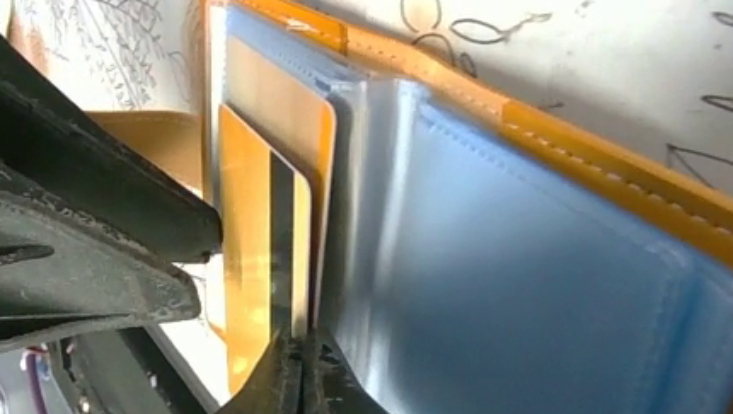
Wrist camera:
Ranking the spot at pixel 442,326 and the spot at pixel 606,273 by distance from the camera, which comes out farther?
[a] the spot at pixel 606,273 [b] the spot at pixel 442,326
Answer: b
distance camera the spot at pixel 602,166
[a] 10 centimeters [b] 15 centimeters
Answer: a
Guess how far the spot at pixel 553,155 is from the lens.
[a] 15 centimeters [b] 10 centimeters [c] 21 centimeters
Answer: b
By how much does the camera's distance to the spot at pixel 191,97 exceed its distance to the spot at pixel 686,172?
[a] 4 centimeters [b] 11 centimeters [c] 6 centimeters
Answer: b
